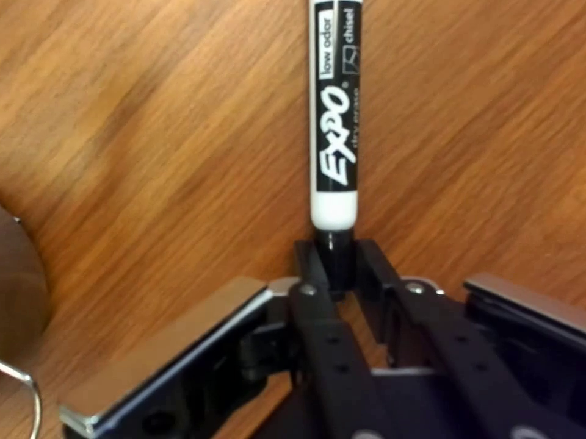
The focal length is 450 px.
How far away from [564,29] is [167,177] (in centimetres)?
16.5

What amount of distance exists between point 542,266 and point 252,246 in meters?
0.123

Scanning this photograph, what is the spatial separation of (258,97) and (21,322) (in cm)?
12.1

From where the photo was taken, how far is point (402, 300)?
0.407 feet

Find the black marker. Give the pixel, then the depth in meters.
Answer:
(334, 131), 0.156 meters

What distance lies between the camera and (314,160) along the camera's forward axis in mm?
163

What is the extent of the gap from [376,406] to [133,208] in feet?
0.439

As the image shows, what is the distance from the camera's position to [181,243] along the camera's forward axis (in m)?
0.183

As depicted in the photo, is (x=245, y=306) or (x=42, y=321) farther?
(x=42, y=321)

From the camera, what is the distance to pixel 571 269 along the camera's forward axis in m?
0.198

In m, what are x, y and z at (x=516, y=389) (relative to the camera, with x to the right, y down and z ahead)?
(0.040, 0.031, 0.084)

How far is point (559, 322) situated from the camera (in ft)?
0.371

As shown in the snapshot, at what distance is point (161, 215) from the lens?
0.180 m

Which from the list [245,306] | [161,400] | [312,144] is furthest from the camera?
[312,144]

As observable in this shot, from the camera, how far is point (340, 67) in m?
0.152

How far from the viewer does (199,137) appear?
0.577 ft

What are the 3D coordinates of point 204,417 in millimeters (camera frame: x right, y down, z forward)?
(-17, 37, 83)

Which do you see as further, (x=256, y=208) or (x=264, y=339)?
(x=256, y=208)
